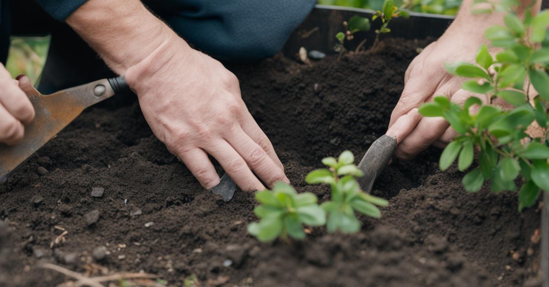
[request] How far into the scene is the small plant sprout @ x=345, y=194, counting from the camera? Report lengths in inches. No need to be exact.
[reply] 23in
[request] If I'm looking through this camera, how far away is the green leaf @ x=470, y=71? Report lengths in inches. No need to be exact.
[reply] 24in
[request] How far does the spot at pixel x=487, y=203 lie from the point of view of this shot? Report lengths in inches. No need to be exact.
[reply] 26in
